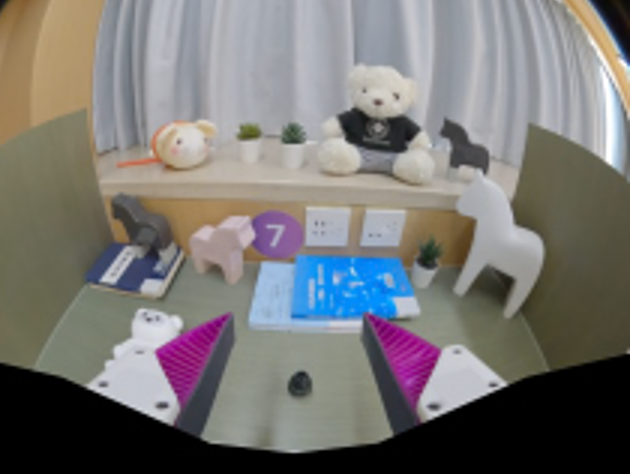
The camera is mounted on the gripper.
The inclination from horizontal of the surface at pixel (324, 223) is 90°.
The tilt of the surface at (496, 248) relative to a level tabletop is 89°.
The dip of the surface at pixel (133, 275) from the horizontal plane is 1°.
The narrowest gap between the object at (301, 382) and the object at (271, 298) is 120 millimetres.
